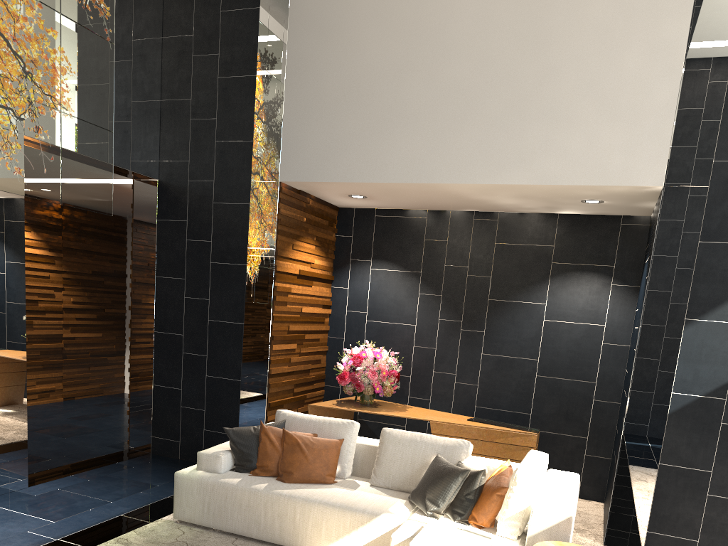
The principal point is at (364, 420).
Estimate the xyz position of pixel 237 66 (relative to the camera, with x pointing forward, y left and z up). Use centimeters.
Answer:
(561, 115, 324)

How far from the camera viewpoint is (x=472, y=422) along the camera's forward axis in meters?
5.87

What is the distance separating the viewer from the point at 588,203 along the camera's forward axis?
5383 mm

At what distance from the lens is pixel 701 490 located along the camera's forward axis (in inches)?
185

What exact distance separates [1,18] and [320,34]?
8.84 ft

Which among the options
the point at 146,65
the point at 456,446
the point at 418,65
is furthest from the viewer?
the point at 146,65

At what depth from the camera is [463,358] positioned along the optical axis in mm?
6519

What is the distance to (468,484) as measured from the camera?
3.98 meters

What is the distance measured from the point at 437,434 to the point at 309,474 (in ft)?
5.76

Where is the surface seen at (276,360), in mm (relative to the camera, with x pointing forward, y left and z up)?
(6017, 855, 584)

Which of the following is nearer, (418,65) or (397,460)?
(397,460)

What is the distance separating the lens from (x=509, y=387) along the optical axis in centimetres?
638

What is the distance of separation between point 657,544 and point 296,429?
9.86ft

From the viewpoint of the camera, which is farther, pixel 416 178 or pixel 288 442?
pixel 416 178

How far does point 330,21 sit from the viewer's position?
5238 millimetres

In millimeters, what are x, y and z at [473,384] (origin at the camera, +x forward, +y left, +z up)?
(6520, -1161, 375)

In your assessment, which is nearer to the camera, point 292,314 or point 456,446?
point 456,446

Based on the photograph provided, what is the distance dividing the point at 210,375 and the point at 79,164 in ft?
8.09

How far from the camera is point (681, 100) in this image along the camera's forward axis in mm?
4391

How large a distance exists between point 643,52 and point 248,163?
3.36m

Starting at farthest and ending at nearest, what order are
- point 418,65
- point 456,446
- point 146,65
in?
point 146,65 → point 418,65 → point 456,446

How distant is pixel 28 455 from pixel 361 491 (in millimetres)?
3732

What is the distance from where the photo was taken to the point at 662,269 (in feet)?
15.0
